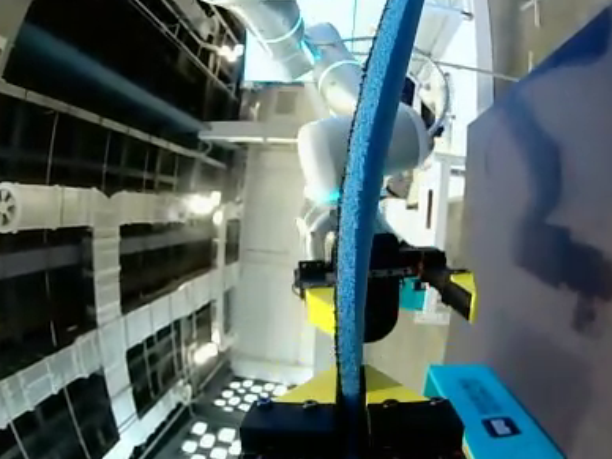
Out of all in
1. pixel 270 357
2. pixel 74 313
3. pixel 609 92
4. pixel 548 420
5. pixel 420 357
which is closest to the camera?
pixel 609 92

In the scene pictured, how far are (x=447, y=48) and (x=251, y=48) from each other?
8.593ft

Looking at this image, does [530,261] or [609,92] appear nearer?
[609,92]

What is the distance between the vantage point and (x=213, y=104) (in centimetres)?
740.8

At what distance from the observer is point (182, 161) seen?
22.697ft

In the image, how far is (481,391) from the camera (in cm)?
50.6

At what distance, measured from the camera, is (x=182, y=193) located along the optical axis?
23.042ft

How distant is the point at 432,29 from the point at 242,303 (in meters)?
7.521

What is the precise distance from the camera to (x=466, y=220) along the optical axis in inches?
34.89

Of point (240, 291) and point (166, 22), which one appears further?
point (240, 291)

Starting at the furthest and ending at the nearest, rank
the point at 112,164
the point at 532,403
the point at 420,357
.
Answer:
the point at 112,164 → the point at 420,357 → the point at 532,403

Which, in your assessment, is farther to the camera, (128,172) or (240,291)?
(240,291)

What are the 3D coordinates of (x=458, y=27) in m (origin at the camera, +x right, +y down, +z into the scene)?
(1.506, -2.150, 2.762)

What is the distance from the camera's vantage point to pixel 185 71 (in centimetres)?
613.8

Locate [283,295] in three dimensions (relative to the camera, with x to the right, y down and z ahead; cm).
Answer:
(-59.7, 166.6, 833.2)

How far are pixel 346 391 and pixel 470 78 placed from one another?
3.085m

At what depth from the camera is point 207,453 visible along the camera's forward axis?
575.5cm

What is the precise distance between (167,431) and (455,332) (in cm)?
749.2

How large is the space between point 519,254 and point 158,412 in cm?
721.5

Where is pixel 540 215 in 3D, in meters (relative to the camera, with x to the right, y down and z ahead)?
(0.408, -0.028, 0.482)

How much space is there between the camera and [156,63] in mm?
5228

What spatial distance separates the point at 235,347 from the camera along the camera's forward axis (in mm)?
8634

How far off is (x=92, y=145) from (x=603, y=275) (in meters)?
5.908
